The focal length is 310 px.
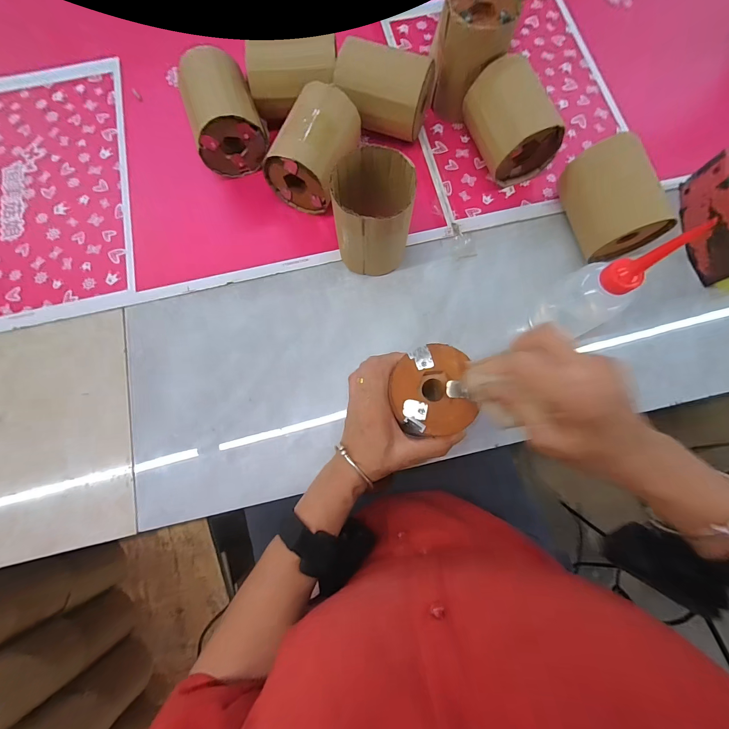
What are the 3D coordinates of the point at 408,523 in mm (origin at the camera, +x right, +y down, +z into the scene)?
(48, 172, 339)

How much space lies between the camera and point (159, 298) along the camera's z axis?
40.5 cm

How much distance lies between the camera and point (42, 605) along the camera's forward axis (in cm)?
43.0

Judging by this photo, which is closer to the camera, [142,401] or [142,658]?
[142,401]

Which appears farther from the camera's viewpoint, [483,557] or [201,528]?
[201,528]

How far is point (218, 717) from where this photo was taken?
196 millimetres

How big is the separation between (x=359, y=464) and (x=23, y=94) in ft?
2.453

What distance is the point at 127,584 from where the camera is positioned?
0.569m

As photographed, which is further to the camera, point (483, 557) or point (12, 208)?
point (12, 208)

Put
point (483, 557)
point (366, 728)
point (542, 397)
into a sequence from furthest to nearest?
point (483, 557), point (542, 397), point (366, 728)

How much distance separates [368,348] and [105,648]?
24.46 inches

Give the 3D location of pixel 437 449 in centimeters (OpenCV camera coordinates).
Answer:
(6.7, 7.9, 29.1)

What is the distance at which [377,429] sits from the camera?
0.290m

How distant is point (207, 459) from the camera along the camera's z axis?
0.354 metres

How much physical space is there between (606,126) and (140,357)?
70.9cm

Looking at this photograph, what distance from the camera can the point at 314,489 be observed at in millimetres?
306

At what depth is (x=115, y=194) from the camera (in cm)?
44.0

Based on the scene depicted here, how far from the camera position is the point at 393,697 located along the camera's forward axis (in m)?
0.161

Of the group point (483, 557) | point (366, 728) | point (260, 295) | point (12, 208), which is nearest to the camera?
point (366, 728)

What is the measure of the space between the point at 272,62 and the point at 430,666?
588 millimetres

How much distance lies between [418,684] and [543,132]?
0.516 meters

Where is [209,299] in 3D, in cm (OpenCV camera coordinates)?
(-19.6, -8.2, 39.7)

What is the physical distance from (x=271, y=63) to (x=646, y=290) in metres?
0.538
